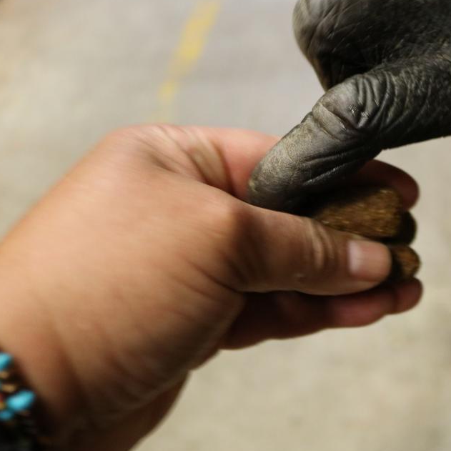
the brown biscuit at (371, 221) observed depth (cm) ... 40.8
